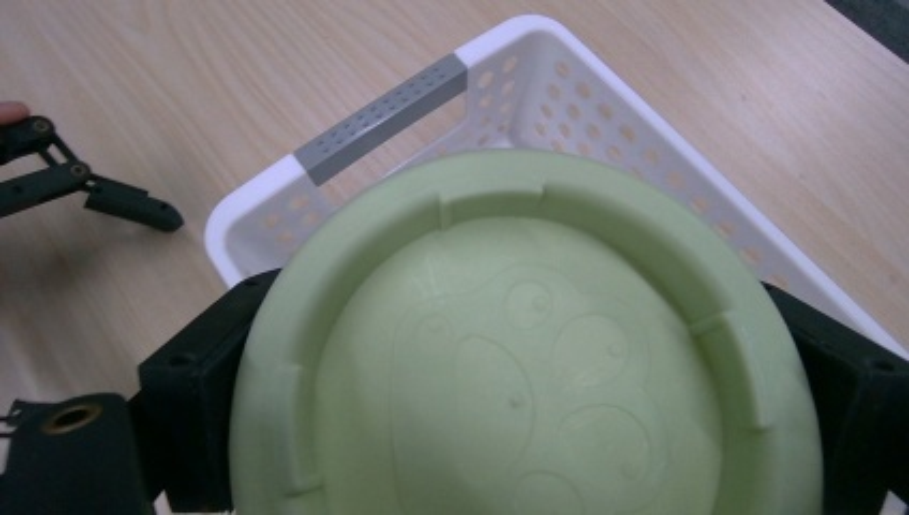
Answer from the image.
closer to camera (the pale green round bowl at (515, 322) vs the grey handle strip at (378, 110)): the pale green round bowl
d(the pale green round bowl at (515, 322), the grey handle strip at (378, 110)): 6 inches
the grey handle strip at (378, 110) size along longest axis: 3 inches
